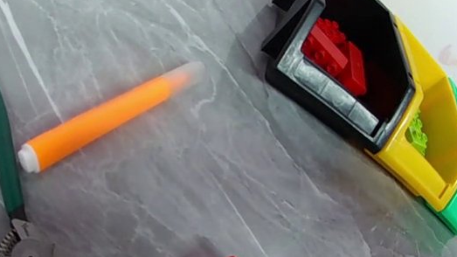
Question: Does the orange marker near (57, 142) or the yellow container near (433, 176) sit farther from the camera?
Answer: The yellow container, by depth.

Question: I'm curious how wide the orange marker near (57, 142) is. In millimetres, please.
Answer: The orange marker near (57, 142): about 15 millimetres.

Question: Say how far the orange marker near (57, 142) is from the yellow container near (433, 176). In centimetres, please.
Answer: Close to 32.6 centimetres.

